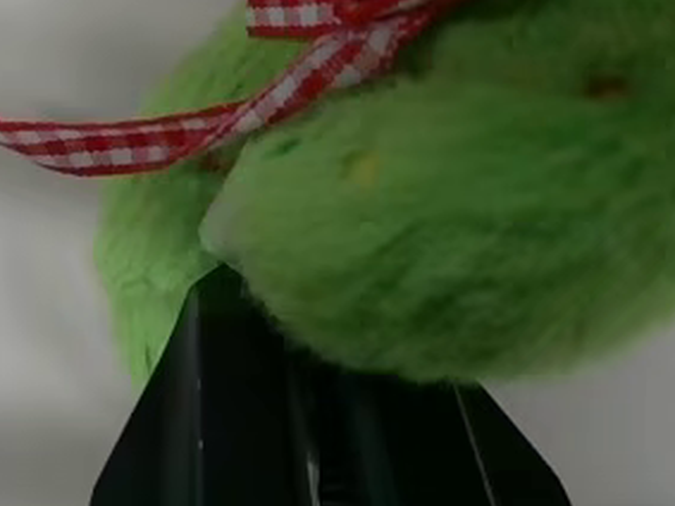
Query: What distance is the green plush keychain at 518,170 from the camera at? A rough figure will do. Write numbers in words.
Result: sixty-four millimetres
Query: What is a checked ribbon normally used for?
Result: It is normally used for decorating things, such as tying bows or wrapping gifts.
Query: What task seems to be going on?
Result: The gripper seems to be picking up or handling a soft, fuzzy green object.
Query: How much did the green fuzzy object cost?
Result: I can't tell its price from the photo.
